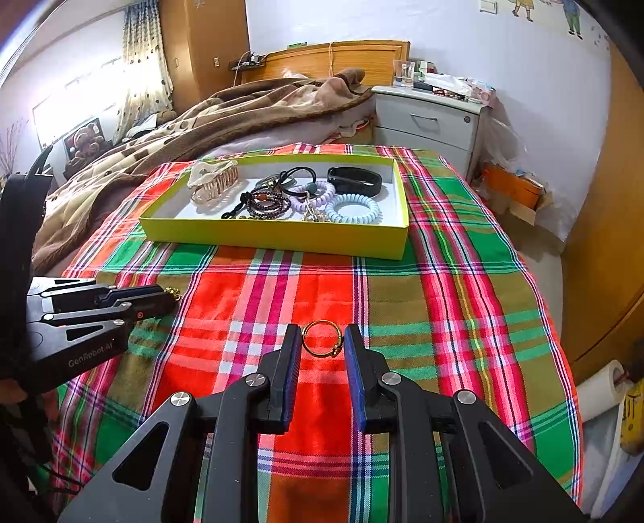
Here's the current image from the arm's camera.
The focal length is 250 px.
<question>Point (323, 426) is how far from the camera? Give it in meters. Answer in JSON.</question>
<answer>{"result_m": 0.117}</answer>
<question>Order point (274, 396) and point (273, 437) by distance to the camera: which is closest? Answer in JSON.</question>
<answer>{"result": "point (274, 396)"}</answer>
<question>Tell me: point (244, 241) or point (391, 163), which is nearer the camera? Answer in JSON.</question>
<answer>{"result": "point (244, 241)"}</answer>
